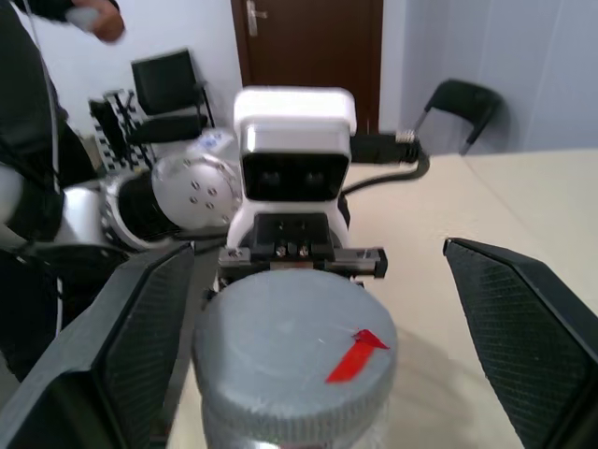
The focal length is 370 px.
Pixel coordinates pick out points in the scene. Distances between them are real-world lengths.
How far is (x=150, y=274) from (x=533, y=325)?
7.4 cm

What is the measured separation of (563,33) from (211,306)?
3.973 ft

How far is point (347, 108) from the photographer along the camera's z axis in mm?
131

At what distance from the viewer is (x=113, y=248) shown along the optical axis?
0.291 meters

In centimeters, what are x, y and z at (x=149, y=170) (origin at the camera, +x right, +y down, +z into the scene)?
(-11.1, -3.8, 28.2)

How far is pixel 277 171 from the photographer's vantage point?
0.139 metres

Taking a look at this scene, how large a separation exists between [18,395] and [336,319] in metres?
0.060

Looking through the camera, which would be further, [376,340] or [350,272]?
[350,272]

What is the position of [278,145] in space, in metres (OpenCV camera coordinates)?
(-0.005, -0.026, 0.127)

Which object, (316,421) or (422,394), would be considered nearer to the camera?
(316,421)

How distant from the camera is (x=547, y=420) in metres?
0.064

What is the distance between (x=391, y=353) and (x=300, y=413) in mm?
25

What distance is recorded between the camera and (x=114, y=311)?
6.3cm

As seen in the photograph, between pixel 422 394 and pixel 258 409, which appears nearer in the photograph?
pixel 258 409

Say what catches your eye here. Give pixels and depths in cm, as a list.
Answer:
- lid (294, 351): 7.7 cm

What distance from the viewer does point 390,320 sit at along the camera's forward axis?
0.289 feet

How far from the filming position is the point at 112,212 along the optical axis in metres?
0.280

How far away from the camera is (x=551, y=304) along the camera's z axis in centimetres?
6.5
